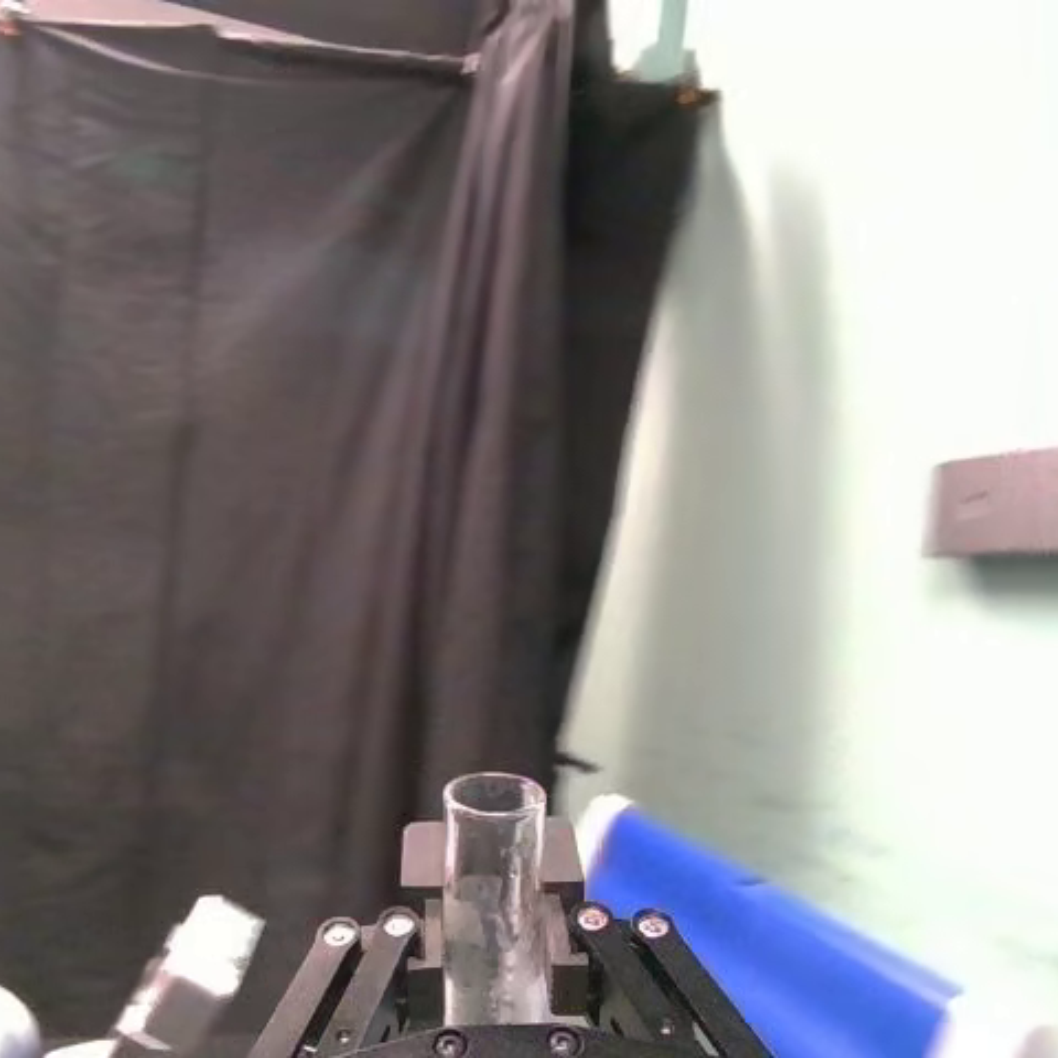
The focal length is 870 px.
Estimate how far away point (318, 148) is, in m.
1.261
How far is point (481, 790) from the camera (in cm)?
15.6
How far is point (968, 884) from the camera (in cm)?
72.9
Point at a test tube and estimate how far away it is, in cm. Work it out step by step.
Location: (494, 924)
Opposite edges: (444, 900), (541, 898)
Span in pixels = √((541 - 444)² + (900 - 898)²) = 97 px
Actual span ≈ 1.7 cm
Depth = focal length · actual span / span in pixels = 870 · 1.7 / 97 = 15.2 cm
